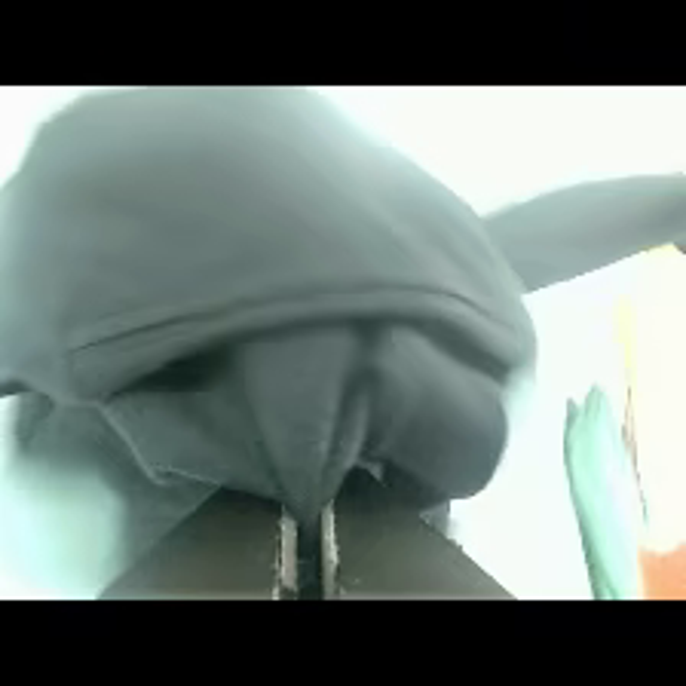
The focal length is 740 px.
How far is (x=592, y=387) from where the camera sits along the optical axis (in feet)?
3.723

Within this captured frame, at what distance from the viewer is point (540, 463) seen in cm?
95.1

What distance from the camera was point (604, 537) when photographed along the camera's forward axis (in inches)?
43.33

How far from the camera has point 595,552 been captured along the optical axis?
1093mm

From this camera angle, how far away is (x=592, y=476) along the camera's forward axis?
109.2 cm

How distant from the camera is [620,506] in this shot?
117.7 cm

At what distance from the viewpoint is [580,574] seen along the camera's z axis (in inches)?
41.16

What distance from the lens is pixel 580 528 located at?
3.523 ft
